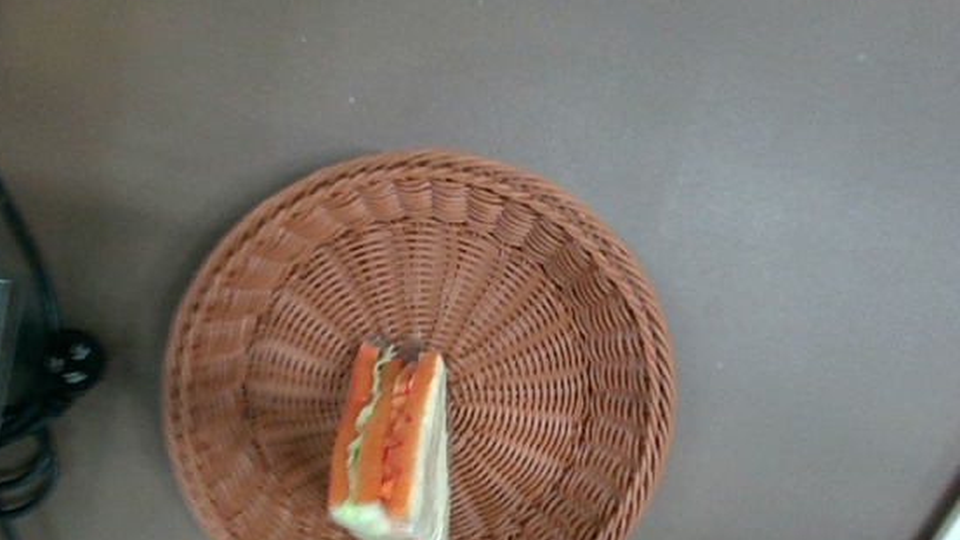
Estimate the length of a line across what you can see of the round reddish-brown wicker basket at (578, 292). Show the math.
Real span ≈ 29.0 cm
Edge pixels: (164, 395), (674, 395)
Span in the image = 674 - 164 = 510 px
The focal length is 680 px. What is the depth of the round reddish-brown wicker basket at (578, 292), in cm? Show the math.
Depth = focal length · real span / span in the image = 680 · 29.0 / 510 = 38.7 cm
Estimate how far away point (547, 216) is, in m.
0.358
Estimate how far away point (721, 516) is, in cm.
46.6
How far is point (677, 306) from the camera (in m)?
0.428
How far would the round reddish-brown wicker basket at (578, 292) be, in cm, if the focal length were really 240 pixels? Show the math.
Depth = focal length · real span / span in the image = 240 · 29.0 / 510 = 13.6 cm
